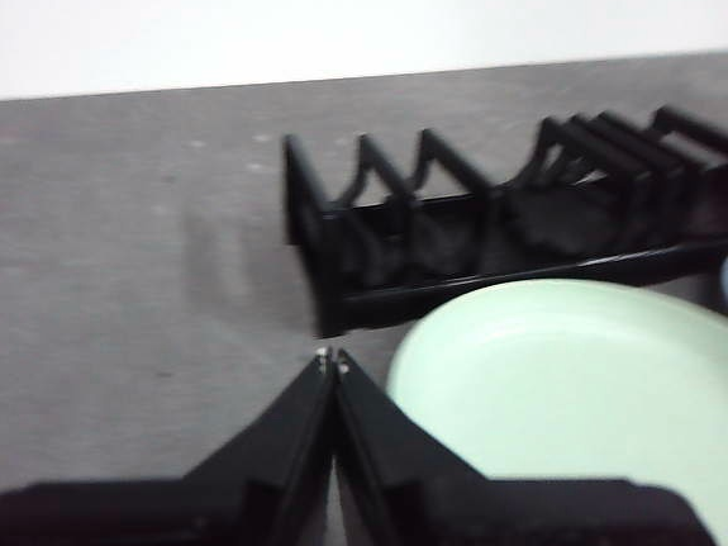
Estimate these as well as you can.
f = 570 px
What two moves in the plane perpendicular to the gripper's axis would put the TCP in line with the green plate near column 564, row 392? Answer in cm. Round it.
Right 12 cm, down 10 cm
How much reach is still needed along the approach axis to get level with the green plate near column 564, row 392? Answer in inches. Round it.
~5 in
